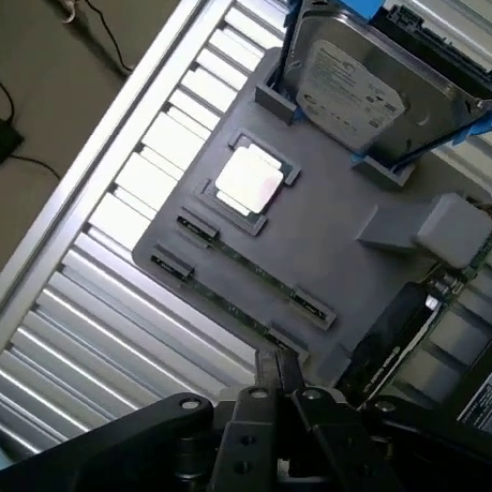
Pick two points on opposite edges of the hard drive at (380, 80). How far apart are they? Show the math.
Actual size ~ 9.8 cm
Edges: (297, 21), (453, 132)
Size in pixels = sqrt((453 - 297)**2 + (132 - 21)**2) = 191 px
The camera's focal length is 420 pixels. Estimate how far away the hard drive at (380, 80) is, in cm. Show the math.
Distance = focal length * actual size / size in pixels = 420 * 9.8 / 191 = 21.5 cm
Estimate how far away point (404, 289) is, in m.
0.304
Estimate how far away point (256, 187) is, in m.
0.322
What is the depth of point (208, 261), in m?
0.340
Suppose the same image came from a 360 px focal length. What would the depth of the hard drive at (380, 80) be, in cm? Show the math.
Distance = focal length * actual size / size in pixels = 360 * 9.8 / 191 = 18.5 cm
